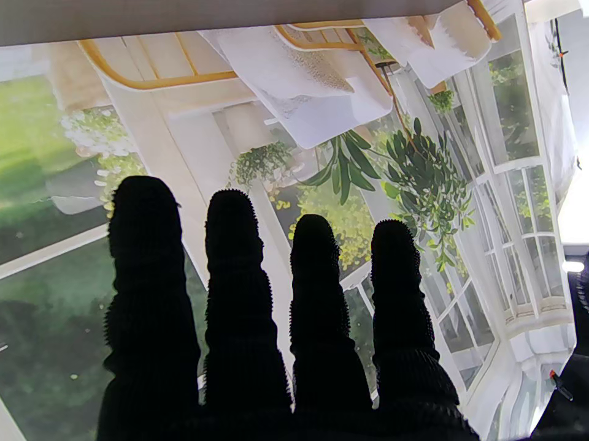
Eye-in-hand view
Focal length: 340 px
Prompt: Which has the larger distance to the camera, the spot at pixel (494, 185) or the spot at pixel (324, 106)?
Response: The spot at pixel (494, 185)

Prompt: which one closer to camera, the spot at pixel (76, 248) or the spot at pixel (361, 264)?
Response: The spot at pixel (76, 248)

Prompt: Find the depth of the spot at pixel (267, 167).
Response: About 51 cm

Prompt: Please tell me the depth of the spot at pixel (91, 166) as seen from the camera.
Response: About 39 cm

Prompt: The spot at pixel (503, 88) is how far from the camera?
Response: About 84 cm

